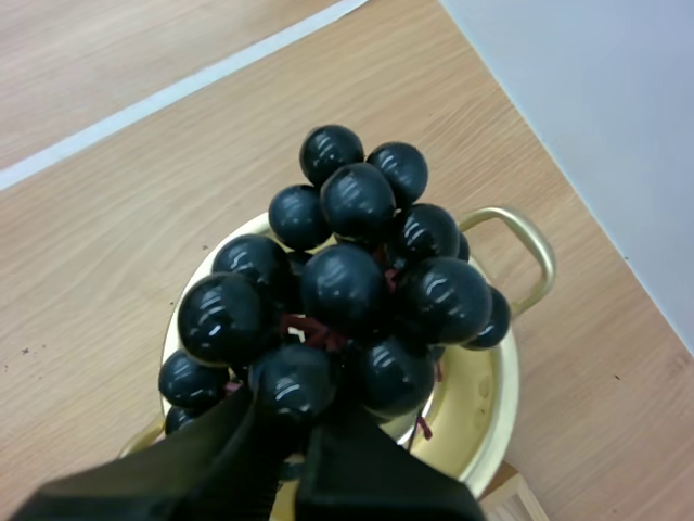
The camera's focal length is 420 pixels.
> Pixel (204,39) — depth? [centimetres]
29.6
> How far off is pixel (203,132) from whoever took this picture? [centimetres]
28.4
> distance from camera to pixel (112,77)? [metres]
0.286
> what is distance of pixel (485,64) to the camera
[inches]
12.1
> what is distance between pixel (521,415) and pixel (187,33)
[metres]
0.345
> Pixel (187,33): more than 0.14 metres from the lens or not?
Yes
